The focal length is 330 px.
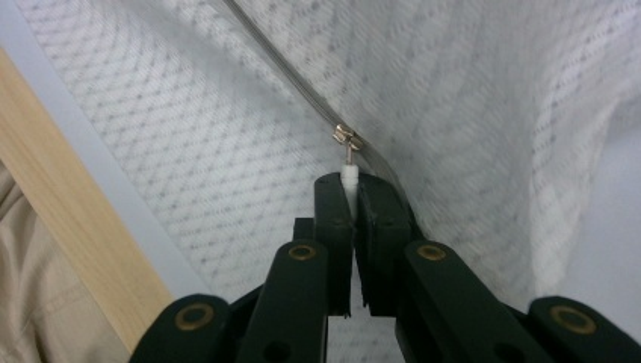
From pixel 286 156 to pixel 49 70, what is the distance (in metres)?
0.116

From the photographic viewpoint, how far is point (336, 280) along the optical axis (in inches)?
2.84

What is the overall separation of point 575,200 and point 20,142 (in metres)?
0.253

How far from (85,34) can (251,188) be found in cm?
10.1

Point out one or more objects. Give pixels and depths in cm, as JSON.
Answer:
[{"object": "metal slider", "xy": [346, 138], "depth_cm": 11.7}]

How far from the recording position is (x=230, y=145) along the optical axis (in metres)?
0.136

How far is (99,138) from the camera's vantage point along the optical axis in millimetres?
142

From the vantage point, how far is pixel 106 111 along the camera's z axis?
0.464 ft

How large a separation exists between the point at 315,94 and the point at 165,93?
0.219ft

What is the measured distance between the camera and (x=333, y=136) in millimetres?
120

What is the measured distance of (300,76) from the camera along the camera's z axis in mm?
127

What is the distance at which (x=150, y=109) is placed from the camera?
0.140 m

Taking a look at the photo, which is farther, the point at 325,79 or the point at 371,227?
the point at 325,79

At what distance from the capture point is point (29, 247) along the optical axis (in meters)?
0.209

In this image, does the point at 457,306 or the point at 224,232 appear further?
the point at 224,232

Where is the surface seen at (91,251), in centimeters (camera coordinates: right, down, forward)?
(-11.1, 3.4, 15.8)

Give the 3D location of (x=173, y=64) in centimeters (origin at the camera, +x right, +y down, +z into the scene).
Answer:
(-6.3, -5.0, 14.0)

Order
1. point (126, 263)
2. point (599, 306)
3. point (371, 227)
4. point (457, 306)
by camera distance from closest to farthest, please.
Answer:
point (457, 306), point (371, 227), point (599, 306), point (126, 263)
